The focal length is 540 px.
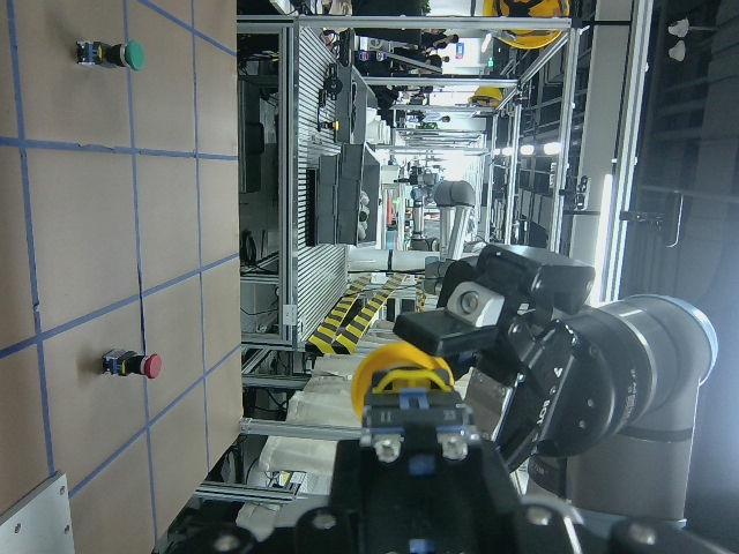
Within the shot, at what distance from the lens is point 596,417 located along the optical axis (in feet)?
0.939

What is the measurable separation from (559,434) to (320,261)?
2.040 m

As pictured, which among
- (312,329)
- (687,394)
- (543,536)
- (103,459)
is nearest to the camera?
(543,536)

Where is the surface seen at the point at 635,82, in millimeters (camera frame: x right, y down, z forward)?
(776, -588, 1630)

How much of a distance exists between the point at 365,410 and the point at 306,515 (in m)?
0.047

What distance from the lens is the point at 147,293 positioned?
91.5 cm

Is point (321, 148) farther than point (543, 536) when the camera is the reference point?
Yes

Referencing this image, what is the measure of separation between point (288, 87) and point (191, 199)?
938 millimetres

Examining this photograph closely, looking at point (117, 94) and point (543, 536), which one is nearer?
point (543, 536)

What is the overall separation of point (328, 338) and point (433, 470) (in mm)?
1884

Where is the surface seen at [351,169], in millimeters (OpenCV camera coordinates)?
(-110, -431, 2161)

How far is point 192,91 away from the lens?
105.4cm

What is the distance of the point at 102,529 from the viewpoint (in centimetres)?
80.2

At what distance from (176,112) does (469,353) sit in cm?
91.4

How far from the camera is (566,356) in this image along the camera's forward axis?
0.259 meters

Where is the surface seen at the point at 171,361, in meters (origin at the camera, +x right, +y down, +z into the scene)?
(-0.385, 0.158, 1.002)

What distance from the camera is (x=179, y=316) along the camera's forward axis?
1029mm

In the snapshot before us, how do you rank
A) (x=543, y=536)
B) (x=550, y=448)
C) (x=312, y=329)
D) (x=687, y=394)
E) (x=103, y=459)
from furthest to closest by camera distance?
(x=312, y=329) → (x=103, y=459) → (x=687, y=394) → (x=550, y=448) → (x=543, y=536)

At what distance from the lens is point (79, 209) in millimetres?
732

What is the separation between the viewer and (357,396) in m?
0.191

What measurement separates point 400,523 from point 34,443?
0.700 meters

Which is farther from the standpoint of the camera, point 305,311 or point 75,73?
point 305,311

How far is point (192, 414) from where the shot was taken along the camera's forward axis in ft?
3.611
